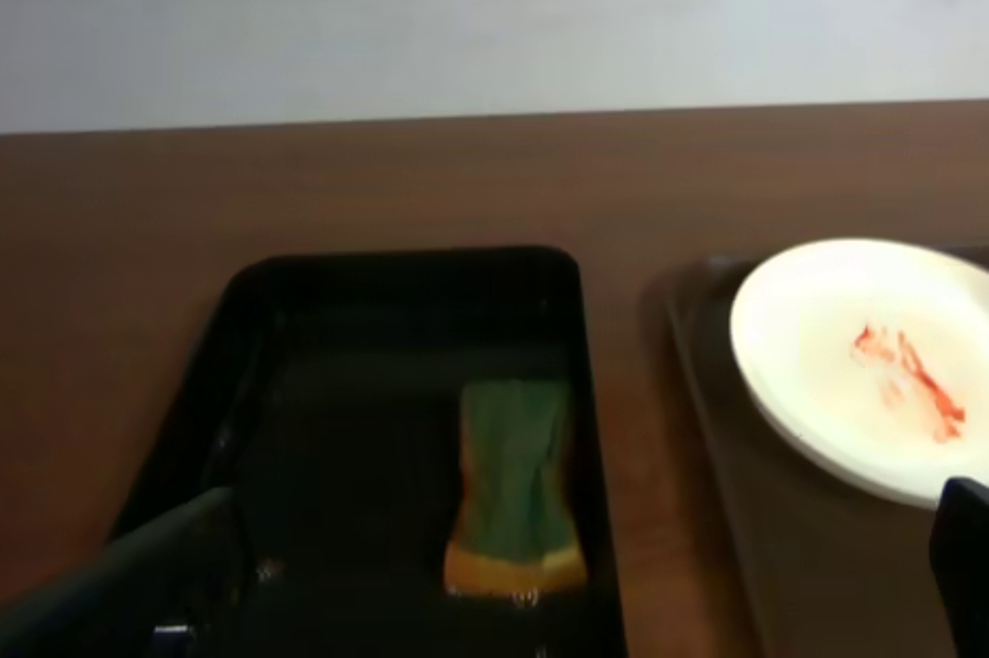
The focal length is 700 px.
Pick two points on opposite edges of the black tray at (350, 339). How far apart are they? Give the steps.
True size ≈ 19.2 cm
Opposite edges: (143, 469), (596, 450)
Size in the image = √((596 − 143)² + (469 − 450)²) = 453 px
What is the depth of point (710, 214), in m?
0.500
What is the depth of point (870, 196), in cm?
52.3
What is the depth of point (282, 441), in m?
0.333
